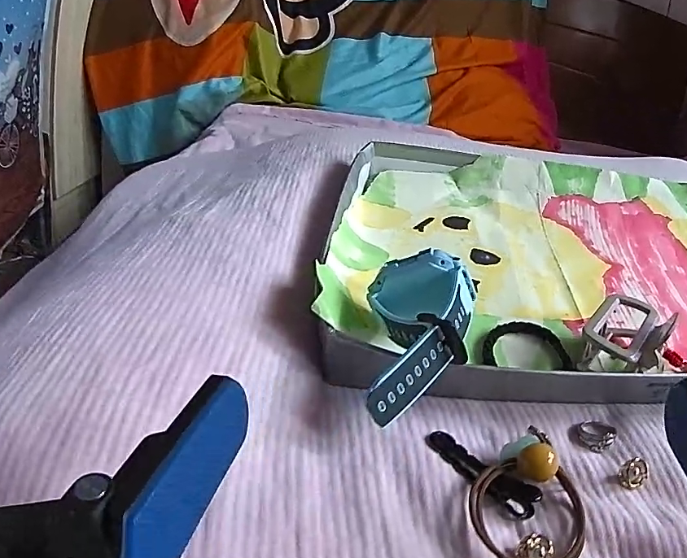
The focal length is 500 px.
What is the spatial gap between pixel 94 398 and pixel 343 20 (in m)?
1.301

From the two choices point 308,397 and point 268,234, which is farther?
point 268,234

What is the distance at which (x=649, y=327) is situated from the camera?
0.247 m

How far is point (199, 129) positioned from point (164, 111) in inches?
4.43

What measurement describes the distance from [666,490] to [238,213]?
0.300m

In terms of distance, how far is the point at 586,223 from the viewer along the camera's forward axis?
0.394 m

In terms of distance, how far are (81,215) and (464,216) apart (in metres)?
1.268

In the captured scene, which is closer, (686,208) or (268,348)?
(268,348)

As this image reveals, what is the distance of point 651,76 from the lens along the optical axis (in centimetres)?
140.7

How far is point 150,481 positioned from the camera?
77 mm

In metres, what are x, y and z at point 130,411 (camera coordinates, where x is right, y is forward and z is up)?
(-0.084, 0.176, -0.051)

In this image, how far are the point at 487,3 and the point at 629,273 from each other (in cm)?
120.7

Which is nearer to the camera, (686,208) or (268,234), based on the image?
(268,234)

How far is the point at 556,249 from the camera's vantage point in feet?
1.217

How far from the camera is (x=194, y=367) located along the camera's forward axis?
0.680 ft

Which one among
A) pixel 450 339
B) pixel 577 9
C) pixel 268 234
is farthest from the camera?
pixel 577 9

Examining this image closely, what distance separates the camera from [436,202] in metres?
0.407

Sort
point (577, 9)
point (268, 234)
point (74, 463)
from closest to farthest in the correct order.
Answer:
1. point (74, 463)
2. point (268, 234)
3. point (577, 9)

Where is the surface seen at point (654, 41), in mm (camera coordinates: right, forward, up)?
(1050, 1353, 833)

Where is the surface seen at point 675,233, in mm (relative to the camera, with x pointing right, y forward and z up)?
(299, 383, 38)

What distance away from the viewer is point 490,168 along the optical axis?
420mm

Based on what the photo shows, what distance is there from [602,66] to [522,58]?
14.95 inches

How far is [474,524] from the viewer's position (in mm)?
170
